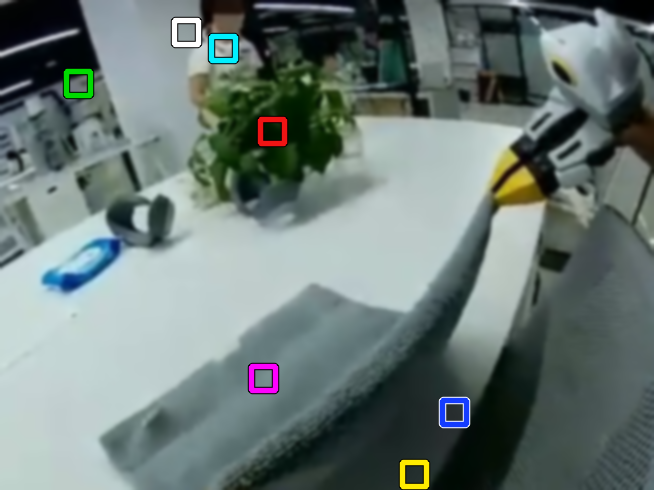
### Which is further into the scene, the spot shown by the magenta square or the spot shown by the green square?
the spot shown by the green square

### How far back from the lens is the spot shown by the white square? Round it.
10 ft

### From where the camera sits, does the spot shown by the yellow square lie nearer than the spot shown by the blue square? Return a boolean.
true

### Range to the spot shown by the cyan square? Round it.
5 ft

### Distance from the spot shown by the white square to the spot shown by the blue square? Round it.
12 ft

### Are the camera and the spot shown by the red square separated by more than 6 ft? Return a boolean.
false

